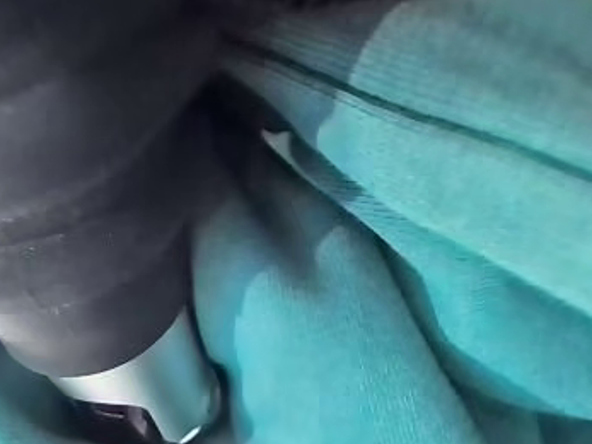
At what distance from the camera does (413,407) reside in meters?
0.077

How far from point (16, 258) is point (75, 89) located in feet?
0.075

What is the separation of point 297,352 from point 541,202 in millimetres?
39

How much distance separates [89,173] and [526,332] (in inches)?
2.44

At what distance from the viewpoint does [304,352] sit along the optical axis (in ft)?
0.258

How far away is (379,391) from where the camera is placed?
7.7cm

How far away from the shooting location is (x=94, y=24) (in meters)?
0.048

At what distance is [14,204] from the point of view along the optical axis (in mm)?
60

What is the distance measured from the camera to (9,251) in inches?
2.44

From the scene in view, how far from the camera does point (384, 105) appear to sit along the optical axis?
6.6cm

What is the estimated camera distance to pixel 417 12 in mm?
64

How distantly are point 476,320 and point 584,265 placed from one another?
0.015m

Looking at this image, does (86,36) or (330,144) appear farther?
(330,144)

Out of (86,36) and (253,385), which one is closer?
(86,36)

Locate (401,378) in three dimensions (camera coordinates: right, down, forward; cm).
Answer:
(1.5, 2.3, 7.6)

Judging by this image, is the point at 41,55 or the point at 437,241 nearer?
the point at 41,55

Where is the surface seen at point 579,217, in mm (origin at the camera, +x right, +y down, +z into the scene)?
(33, 0, 63)

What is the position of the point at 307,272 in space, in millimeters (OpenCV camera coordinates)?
(2, 7, 75)

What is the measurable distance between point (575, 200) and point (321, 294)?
0.034 meters

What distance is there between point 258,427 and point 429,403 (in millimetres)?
28

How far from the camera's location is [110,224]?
6.4 centimetres
